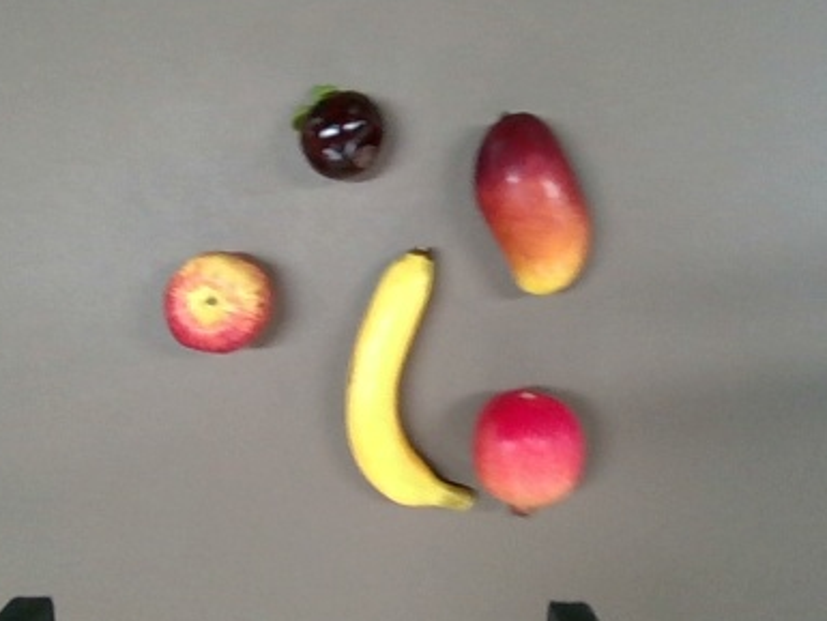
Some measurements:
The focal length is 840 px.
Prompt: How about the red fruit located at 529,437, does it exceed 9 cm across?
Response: no

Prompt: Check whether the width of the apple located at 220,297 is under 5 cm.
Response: no

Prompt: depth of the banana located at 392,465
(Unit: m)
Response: 0.591 m

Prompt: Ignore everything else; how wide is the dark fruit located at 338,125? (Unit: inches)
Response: 2.4 in

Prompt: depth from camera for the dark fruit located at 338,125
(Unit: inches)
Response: 22.1 in

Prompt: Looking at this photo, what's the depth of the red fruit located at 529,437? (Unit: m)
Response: 0.546 m

